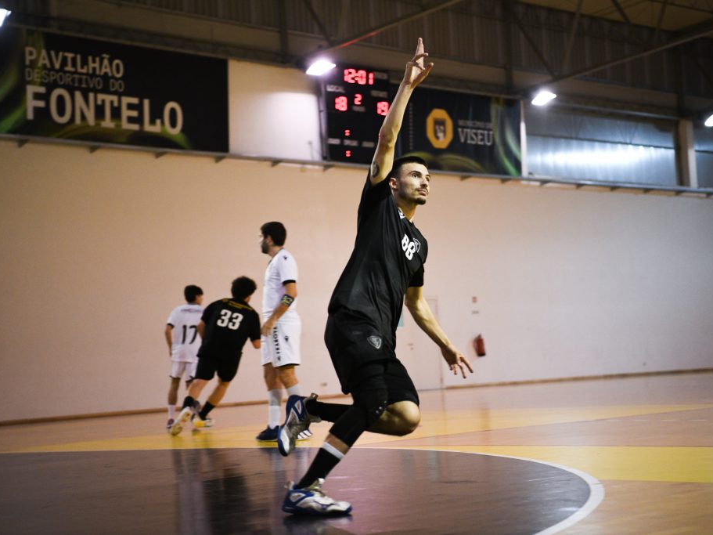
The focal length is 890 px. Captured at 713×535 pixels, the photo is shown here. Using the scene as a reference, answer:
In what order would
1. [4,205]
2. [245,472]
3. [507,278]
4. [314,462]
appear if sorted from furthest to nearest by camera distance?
[507,278] > [4,205] > [245,472] > [314,462]

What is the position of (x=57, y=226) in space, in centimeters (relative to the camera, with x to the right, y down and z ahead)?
(-555, -76, 1643)

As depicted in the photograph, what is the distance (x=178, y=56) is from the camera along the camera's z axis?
18.1 meters

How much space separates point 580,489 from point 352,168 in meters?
15.7

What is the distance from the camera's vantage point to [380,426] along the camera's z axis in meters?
4.72

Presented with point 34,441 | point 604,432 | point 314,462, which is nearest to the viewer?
point 314,462

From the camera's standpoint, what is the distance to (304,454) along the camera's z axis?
7578mm

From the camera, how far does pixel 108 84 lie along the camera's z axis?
1716 cm

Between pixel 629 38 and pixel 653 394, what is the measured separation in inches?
563

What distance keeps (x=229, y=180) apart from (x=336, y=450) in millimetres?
14473

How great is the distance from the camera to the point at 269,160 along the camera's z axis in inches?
747

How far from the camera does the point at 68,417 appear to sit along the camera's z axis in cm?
1617

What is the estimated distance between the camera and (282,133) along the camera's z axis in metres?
19.3

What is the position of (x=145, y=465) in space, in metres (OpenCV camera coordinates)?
(-1.75, 1.65, 7.38)

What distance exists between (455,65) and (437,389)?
8.09 metres

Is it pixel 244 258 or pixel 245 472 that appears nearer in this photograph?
pixel 245 472

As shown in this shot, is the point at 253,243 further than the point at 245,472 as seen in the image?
Yes

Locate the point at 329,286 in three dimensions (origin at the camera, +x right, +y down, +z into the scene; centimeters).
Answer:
(-61, 41, 1960)

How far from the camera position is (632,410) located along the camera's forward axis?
11035mm

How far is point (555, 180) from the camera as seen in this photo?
23.5 m

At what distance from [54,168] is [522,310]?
11.9 meters

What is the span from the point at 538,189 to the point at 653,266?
446cm

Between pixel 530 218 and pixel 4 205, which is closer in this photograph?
pixel 4 205
